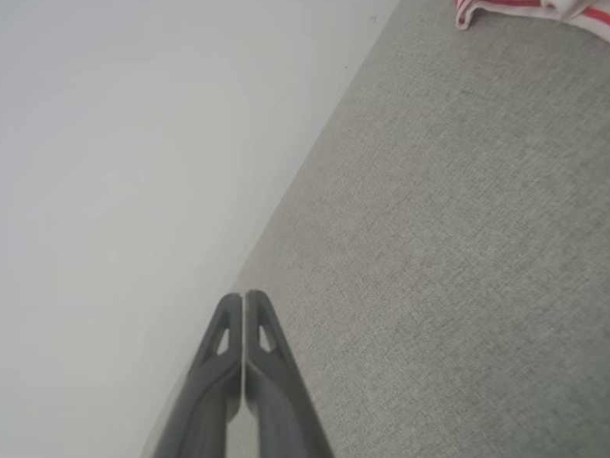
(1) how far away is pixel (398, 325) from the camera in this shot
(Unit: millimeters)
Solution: 208 mm
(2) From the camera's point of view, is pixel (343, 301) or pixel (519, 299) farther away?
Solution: Pixel (343, 301)
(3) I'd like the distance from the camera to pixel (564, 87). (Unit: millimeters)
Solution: 180 mm
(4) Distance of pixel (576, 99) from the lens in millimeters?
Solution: 174 mm
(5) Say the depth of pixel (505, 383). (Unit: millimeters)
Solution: 158 mm
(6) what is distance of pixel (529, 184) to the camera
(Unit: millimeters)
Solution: 178 mm
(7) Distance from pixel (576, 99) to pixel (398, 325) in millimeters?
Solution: 124 mm
